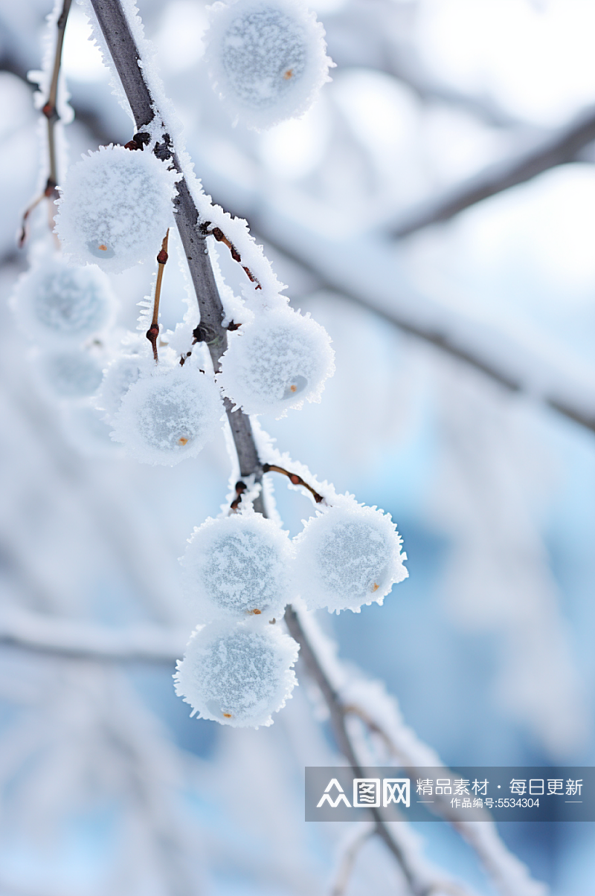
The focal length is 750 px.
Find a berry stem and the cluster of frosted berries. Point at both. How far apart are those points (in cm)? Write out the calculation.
Berry stem: pixel (158, 296), depth ≈ 6.7 cm
Cluster of frosted berries: pixel (263, 589), depth ≈ 6.5 cm
Offset in the image plane ≈ 2.7 cm
Depth offset = 6.7 - 6.5 = 0.2 cm
Straight-line distance = √(offset in the image plane² + depth offset²) = √(2.7² + 0.2²) = 2.7 cm
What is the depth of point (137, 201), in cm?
5.8
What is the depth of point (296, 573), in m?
0.067
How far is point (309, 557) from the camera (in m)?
0.066
